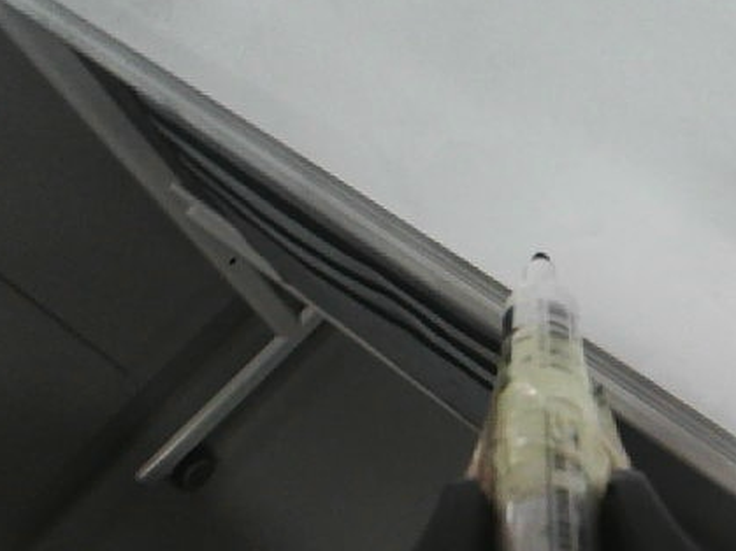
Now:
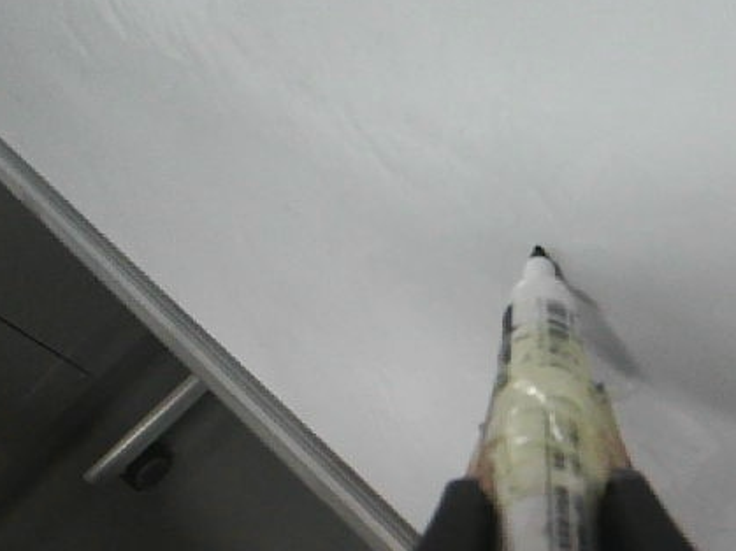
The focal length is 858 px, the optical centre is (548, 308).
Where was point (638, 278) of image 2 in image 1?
out of view
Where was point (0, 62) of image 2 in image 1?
out of view
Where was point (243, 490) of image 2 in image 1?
[286, 486]
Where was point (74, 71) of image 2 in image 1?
out of view
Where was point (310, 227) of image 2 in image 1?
[442, 43]
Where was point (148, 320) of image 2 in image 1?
[285, 175]
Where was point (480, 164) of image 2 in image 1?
out of view
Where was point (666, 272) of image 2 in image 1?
out of view
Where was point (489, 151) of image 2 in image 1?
out of view
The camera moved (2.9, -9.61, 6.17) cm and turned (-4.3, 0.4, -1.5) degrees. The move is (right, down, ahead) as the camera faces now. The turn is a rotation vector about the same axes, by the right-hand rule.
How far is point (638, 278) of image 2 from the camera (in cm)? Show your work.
Match in image 1: out of view, so can't triangulate
Depth ≈ 17.0 cm
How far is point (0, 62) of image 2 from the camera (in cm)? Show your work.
Match in image 1: out of view, so can't triangulate
Depth ≈ 32.5 cm
